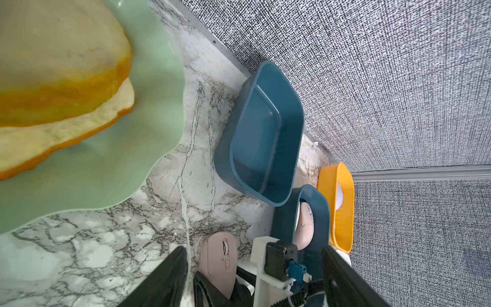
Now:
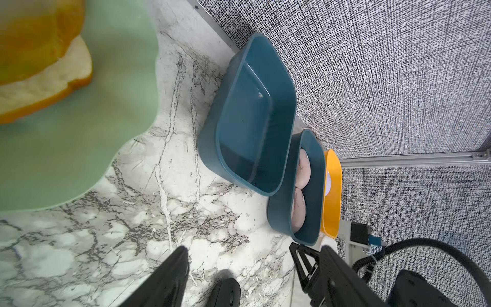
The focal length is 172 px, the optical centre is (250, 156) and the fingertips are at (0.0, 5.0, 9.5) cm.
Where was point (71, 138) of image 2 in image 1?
[117, 154]
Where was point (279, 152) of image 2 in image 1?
[287, 165]
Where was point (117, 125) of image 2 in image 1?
[152, 145]
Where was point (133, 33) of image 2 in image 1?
[166, 72]
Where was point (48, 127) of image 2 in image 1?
[102, 146]
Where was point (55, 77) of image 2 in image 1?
[109, 108]
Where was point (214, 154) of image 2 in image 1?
[228, 168]
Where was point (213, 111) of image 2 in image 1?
[227, 129]
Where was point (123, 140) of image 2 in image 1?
[157, 157]
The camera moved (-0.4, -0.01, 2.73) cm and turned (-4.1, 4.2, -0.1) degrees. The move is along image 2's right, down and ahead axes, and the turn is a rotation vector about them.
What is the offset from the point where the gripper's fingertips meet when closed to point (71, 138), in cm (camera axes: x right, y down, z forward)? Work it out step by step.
Match in image 1: (117, 154)
Lens distortion: small
Without the rotation = (117, 154) rotated by (4.1, -4.2, 0.1) degrees = (95, 141)
Shift in x = 95 − 71 = 24 px
Pixels from centre = 95 − 250 = -155 px
Depth = (focal length × move right − pixels from centre × move ahead) / shift = (172 × (-0.4) − (-155) × 2.73) / 24 = (-68.8 − (-423.15)) / 24 = 354.35 / 24 = 14.8 cm
Right of the camera = (x − centre x) × depth / focal length = (71 − 250) × 14.8 / 172 = -15.4 cm
Down from the camera = (y − centre y) × depth / focal length = (138 − 156) × 14.8 / 172 = -1.5 cm
Offset = (right, down, depth) − fingertips = (-15.4, -1.5, 14.8) − (0.0, 5.0, 9.5) = (-15.4, -6.5, 5.3) cm
Would closing now pinch that exact spot? no
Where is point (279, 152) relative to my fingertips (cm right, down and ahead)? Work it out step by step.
Match in image 1: (287, 165)
Lens distortion: small
Without the rotation = (287, 165) rotated by (4.1, -4.2, 0.1) degrees = (274, 153)
Shift in x = 274 − 279 = -5 px, too small to triangulate
Estimated depth ≈ 34.3 cm
Right of the camera = (x − centre x) × depth / focal length = (279 − 250) × 34.3 / 172 = 5.8 cm
Down from the camera = (y − centre y) × depth / focal length = (152 − 156) × 34.3 / 172 = -0.8 cm
Offset = (right, down, depth) − fingertips = (5.8, -0.8, 34.3) − (0.0, 5.0, 9.5) = (5.8, -5.8, 24.8) cm
Would closing now pinch that exact spot? no
